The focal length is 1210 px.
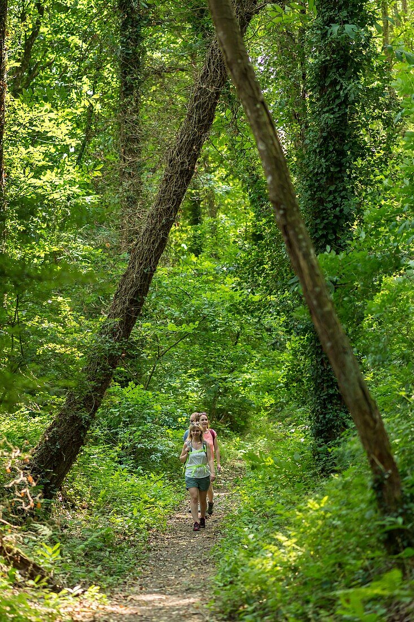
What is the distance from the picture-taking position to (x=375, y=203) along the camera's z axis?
18234 mm

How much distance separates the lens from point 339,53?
63.8 ft

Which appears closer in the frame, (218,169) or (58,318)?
(58,318)

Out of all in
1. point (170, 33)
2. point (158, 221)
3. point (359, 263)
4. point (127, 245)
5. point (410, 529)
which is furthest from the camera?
point (170, 33)

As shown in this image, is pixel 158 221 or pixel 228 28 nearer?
pixel 228 28

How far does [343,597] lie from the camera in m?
7.55

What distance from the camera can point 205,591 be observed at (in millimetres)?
12508

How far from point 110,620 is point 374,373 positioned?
8.89 metres

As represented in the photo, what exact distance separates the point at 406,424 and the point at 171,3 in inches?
766

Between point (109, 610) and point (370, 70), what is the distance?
11.4 metres

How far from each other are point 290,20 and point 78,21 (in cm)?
1886

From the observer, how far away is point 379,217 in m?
14.1

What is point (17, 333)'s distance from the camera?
14.2 metres

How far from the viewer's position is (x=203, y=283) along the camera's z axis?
123 ft

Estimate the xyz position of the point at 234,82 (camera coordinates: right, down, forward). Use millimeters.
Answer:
(225, -1855, 9844)

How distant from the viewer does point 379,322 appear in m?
14.7

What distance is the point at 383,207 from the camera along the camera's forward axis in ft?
46.4

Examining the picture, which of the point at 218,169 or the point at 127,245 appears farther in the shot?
the point at 218,169

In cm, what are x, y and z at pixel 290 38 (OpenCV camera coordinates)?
(164, -536, 2383)

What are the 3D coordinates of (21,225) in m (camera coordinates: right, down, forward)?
(-2.29, -1.05, 14.95)

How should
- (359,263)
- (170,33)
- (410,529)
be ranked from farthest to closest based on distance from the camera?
(170,33), (359,263), (410,529)

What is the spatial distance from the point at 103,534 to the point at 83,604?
15.7 ft

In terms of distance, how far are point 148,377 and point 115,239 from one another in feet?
22.5
